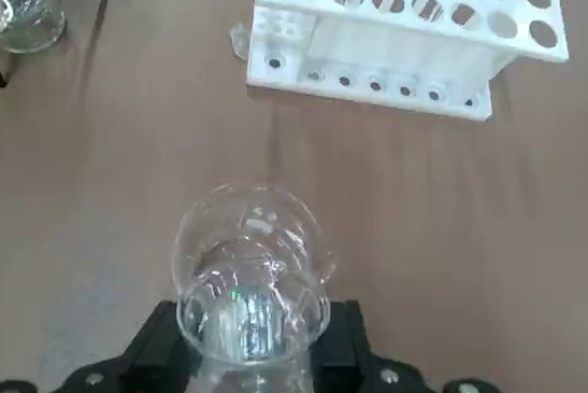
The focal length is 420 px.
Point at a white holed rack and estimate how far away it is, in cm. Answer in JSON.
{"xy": [432, 24], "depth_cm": 27.5}
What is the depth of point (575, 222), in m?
0.358
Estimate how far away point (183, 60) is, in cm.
34.7
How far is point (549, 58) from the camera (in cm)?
29.1
